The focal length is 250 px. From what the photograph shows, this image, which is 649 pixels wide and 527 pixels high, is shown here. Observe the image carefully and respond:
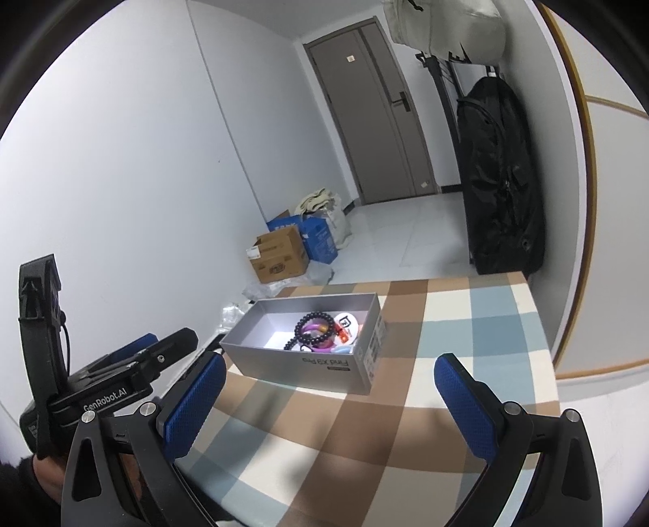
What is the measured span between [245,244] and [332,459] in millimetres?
1286

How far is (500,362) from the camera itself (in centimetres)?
19.9

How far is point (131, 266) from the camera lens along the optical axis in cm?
76.3

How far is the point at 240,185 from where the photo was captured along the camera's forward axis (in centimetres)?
128.4

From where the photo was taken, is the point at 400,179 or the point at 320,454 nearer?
the point at 320,454

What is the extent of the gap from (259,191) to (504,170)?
53.90 inches

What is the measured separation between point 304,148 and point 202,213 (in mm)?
1176

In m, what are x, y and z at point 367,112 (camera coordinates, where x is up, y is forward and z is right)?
(1.661, 2.032, 0.354)

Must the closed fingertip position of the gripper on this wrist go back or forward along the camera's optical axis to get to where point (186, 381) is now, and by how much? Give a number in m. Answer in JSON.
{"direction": "back", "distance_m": 0.055}

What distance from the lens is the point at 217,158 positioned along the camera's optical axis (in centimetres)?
112.7

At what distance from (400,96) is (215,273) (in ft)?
7.212

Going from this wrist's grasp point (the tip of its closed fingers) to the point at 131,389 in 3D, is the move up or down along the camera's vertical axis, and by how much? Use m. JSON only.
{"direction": "down", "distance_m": 0.024}

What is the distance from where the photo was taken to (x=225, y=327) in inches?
44.65

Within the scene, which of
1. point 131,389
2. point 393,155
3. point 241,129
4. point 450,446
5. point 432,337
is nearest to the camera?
point 131,389

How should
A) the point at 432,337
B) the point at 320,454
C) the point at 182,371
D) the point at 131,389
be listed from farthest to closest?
1. the point at 182,371
2. the point at 432,337
3. the point at 320,454
4. the point at 131,389

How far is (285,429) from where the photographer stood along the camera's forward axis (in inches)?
8.75

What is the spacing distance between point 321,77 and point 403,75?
84.0cm

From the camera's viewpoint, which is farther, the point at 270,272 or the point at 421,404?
the point at 270,272

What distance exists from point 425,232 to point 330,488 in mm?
1613

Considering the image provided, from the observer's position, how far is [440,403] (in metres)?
0.194

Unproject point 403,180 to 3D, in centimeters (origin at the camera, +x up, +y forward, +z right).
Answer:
(102.5, 230.7, 73.3)

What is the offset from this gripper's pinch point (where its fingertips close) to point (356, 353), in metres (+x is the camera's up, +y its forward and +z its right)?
(-0.026, 0.082, 0.021)

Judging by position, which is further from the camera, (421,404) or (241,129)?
(241,129)

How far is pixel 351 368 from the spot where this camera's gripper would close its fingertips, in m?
0.098

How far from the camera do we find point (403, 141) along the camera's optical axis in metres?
2.075

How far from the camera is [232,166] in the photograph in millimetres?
1226

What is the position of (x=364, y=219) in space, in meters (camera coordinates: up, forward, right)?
(0.564, 2.196, 0.296)
